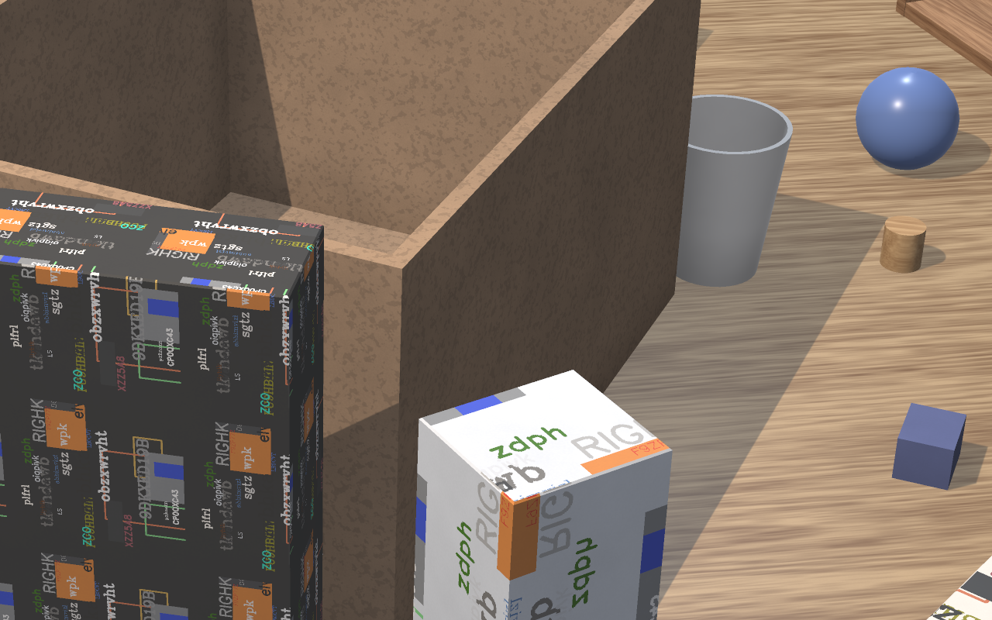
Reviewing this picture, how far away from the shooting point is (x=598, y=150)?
120.5 centimetres

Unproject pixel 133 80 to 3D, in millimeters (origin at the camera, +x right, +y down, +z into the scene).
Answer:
(-204, -129, 1346)

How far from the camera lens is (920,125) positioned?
1527mm

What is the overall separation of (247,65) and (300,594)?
53.5 cm

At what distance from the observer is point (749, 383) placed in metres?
1.334

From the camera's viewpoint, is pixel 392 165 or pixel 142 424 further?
pixel 392 165

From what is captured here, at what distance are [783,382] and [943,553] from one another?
6.69 inches

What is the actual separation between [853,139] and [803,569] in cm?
49.2

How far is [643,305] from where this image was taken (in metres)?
1.356

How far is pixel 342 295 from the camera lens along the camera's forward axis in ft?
3.287

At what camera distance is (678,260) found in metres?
1.426

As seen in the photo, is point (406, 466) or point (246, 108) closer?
point (406, 466)

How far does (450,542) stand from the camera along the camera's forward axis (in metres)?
0.887

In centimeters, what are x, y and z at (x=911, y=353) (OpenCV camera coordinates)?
(23.7, 2.5, 136.8)

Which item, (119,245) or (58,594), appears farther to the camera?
(58,594)

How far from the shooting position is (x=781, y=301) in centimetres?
141.4

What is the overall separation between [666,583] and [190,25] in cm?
45.7
